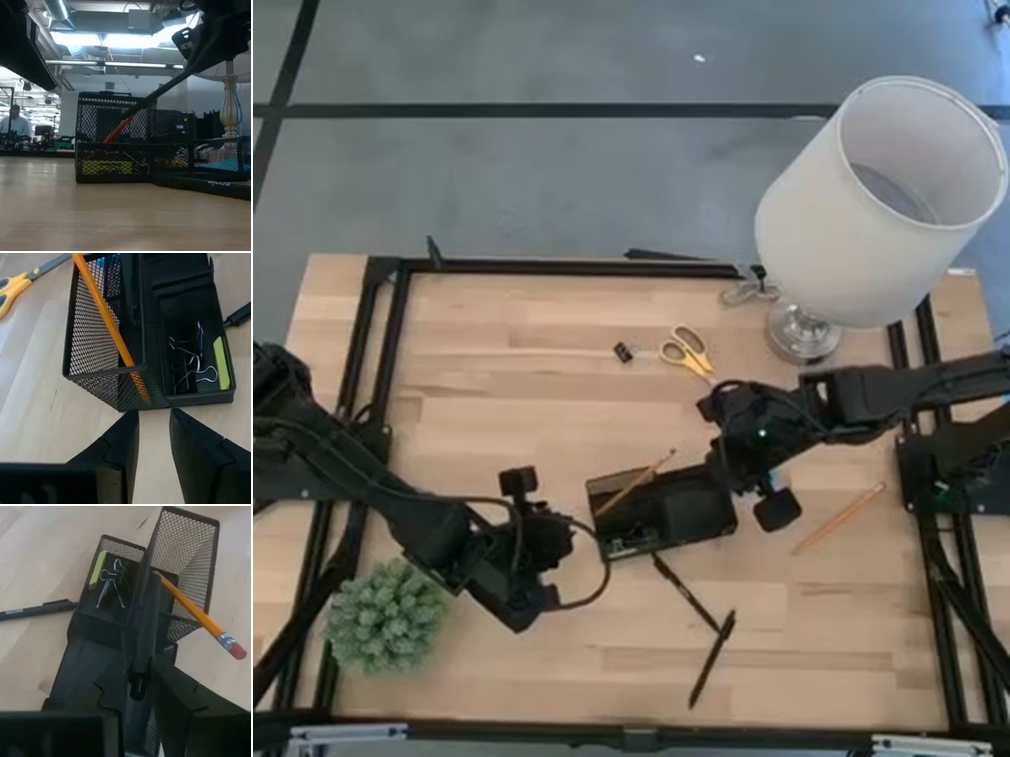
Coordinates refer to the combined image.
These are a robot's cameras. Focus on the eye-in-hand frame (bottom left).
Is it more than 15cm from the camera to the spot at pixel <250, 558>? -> Yes.
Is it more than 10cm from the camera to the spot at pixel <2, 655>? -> Yes.
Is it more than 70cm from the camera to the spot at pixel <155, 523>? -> No.
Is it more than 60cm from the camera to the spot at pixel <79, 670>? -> No.
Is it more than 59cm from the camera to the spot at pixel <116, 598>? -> No.
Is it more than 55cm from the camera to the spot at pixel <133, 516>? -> No.
